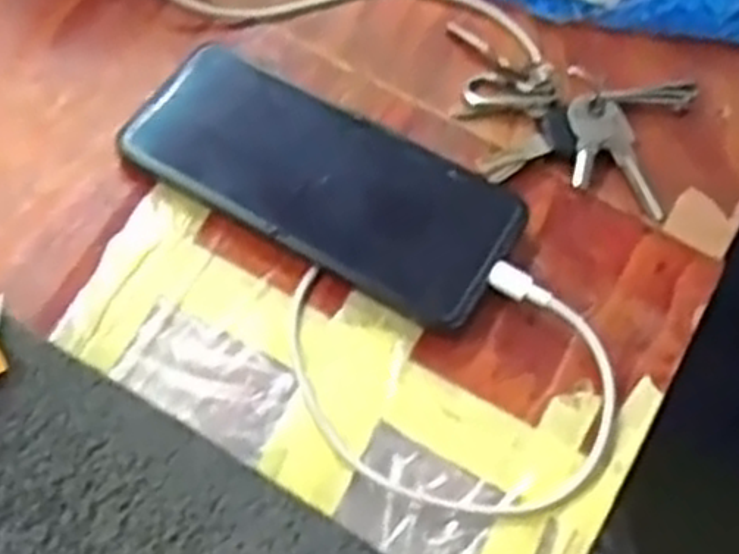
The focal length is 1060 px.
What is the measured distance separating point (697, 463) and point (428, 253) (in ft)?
2.71

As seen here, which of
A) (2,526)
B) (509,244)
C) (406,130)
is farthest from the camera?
(406,130)

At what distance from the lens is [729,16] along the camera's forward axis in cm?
54.6

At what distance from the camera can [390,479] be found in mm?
407

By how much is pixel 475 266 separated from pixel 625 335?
0.07m

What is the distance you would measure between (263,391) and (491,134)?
0.17 m

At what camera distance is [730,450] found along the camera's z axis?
1147 mm

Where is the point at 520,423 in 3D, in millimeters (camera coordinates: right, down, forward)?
(61, 59, 429)

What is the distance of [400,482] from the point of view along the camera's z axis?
1.341 feet

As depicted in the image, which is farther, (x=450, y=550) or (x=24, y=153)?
(x=24, y=153)

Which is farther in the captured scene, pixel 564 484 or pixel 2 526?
pixel 564 484

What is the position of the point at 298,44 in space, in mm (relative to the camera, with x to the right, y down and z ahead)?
(-35, -115, 526)

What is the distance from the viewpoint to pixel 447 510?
0.40 metres

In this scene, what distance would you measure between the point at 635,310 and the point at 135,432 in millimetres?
220

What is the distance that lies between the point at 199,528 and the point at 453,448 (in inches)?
4.27

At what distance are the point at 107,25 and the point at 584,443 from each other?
0.988 feet

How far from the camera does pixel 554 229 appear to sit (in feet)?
1.59

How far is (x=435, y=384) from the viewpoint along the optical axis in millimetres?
433

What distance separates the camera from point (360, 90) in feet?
1.70

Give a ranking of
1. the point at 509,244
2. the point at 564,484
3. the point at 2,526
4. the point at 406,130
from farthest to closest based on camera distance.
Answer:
1. the point at 406,130
2. the point at 509,244
3. the point at 564,484
4. the point at 2,526

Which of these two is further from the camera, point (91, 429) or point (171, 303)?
point (171, 303)

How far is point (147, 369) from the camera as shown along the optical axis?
1.382 ft

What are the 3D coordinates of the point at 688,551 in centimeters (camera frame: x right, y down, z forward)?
(36.5, 31.5, 122.6)
